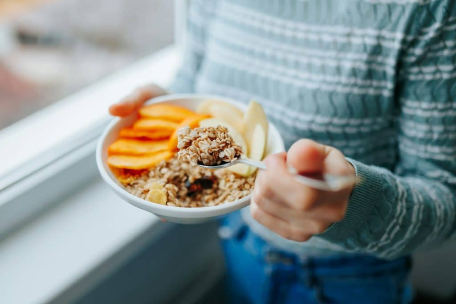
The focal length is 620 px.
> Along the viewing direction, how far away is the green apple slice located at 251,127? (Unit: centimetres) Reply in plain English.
The green apple slice located at 251,127 appears at a camera distance of 57.4 centimetres.
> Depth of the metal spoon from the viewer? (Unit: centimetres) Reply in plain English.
The metal spoon appears at a camera distance of 44.6 centimetres.
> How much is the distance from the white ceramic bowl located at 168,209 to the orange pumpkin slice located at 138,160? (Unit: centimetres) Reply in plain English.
The direct distance between the white ceramic bowl located at 168,209 and the orange pumpkin slice located at 138,160 works out to 7.9 centimetres.
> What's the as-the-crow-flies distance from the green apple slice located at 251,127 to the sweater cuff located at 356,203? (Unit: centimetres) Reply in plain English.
The segment joining the green apple slice located at 251,127 and the sweater cuff located at 356,203 has a length of 12.4 centimetres.
